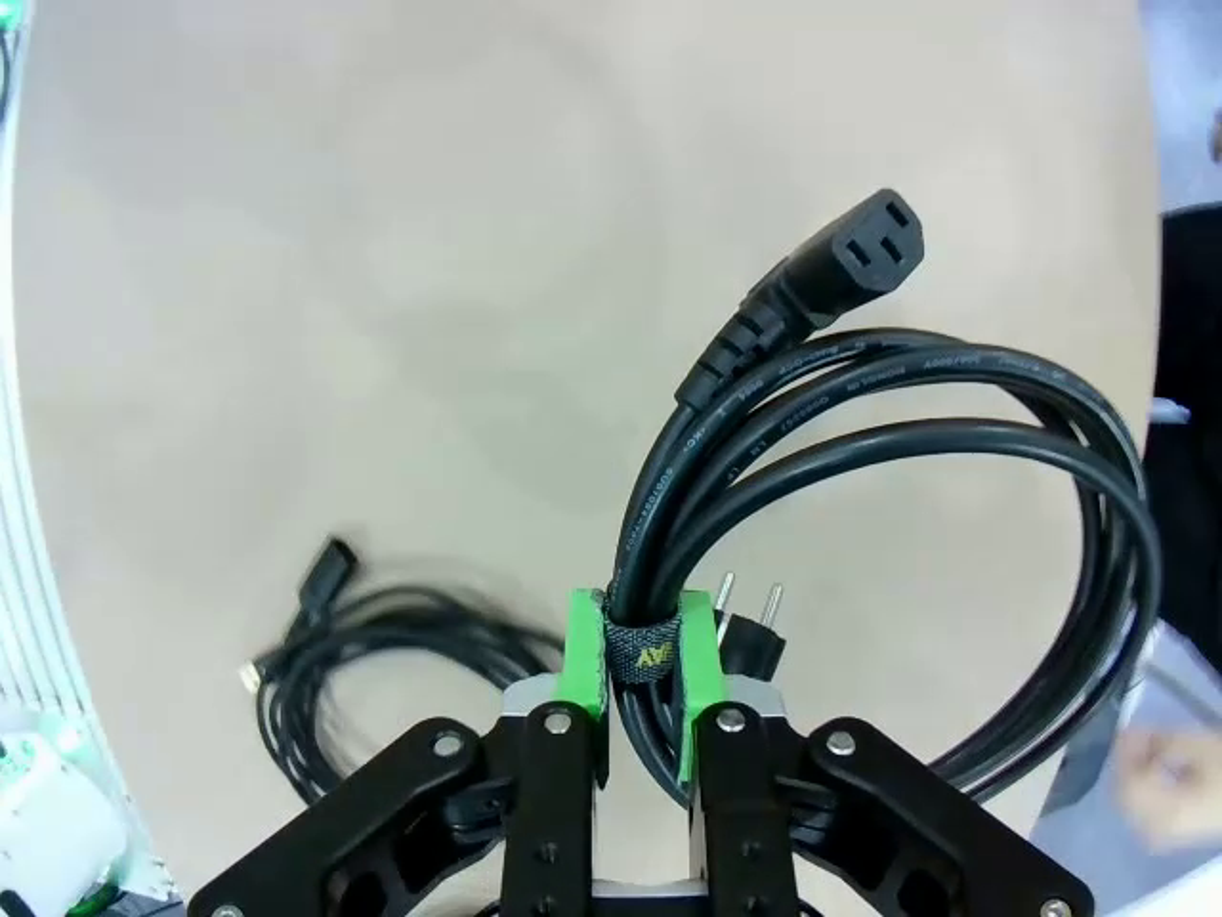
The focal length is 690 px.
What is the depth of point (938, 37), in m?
0.246
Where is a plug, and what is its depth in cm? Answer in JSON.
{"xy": [863, 253], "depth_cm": 11.0}
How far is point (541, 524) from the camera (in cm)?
29.0
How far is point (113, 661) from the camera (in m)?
0.294
